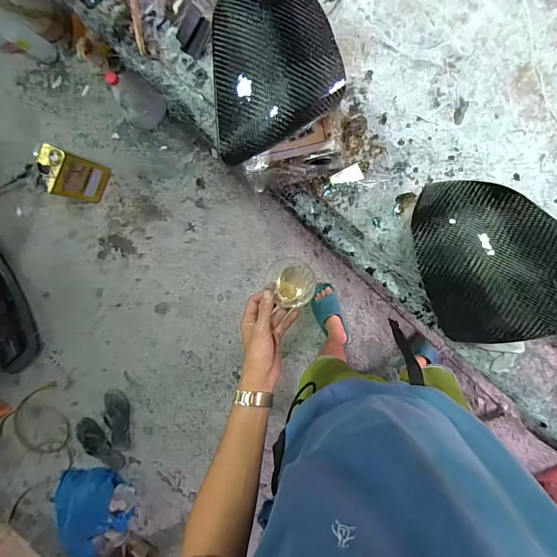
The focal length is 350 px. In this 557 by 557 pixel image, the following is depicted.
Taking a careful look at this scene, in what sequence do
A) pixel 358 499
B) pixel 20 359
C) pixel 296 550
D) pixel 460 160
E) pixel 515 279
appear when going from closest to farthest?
pixel 296 550
pixel 358 499
pixel 515 279
pixel 460 160
pixel 20 359

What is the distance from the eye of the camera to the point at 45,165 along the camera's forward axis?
1271mm

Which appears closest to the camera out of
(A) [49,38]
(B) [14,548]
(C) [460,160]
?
(C) [460,160]

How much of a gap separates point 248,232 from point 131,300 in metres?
0.57

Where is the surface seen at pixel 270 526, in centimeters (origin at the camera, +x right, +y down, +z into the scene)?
(-0.6, 19.2, 26.8)

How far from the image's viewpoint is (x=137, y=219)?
1.52 m

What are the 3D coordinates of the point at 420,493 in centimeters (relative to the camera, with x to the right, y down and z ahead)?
(12.0, 18.1, 27.9)

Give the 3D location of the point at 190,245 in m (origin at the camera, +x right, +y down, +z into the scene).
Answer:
(-0.355, -0.135, 1.454)

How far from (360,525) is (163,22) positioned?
845 mm

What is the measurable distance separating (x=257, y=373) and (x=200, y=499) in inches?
6.32

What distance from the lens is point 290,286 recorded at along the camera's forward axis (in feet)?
1.88

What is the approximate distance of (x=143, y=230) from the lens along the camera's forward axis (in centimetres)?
153.8

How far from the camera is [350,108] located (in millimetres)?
619

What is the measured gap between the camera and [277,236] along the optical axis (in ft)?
4.58

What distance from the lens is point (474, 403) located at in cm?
124.0

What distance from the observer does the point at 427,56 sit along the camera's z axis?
581mm

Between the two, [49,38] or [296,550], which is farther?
[49,38]

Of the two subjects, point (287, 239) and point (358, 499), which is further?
point (287, 239)

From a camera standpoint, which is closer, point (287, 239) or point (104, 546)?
point (287, 239)

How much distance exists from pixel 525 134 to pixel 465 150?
95 mm

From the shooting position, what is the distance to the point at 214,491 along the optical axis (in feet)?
1.39

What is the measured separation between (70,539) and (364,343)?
57.09 inches

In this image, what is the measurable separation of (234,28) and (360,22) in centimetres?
29.8
